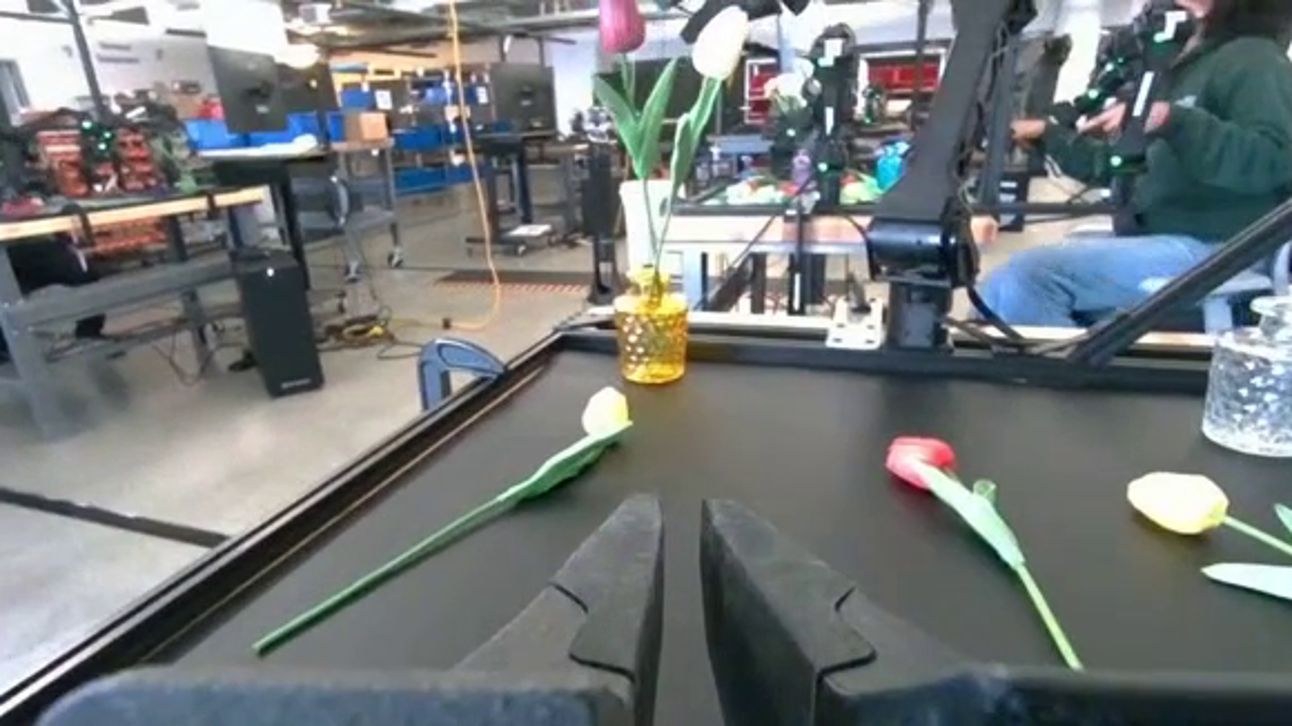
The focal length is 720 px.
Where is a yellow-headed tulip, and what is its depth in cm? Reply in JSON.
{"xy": [1179, 499], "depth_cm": 40.9}
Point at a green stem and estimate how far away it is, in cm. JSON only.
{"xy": [1021, 568], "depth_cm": 37.8}
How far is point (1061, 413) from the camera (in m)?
0.573
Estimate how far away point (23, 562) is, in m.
2.055
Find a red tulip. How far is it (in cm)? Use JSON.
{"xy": [912, 448], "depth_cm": 47.3}
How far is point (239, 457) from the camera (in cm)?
266.0
